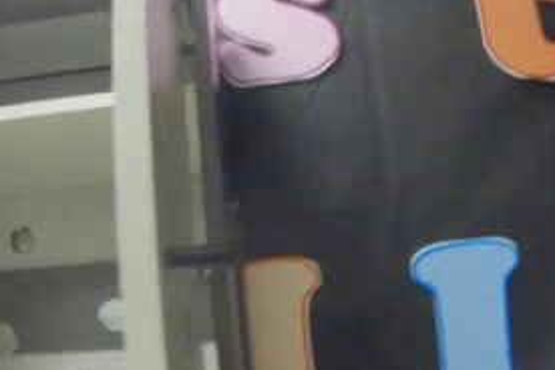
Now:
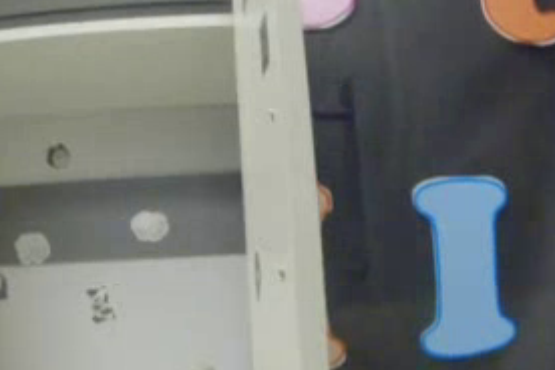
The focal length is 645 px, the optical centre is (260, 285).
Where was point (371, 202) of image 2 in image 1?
[365, 273]
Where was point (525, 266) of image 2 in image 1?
[544, 331]
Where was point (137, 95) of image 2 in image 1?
[91, 174]
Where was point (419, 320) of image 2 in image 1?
out of view
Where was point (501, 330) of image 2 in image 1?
out of view
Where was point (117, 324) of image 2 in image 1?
out of view
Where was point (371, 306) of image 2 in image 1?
out of view
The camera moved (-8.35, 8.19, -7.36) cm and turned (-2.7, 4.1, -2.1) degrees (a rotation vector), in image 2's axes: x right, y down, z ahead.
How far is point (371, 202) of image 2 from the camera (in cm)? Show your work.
Match in image 1: (365, 273)
Lens distortion: too large to triangulate
Depth ~ 96.6 cm
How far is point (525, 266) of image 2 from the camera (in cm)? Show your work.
Match in image 1: (544, 331)
Lens distortion: too large to triangulate
Depth ~ 98.3 cm
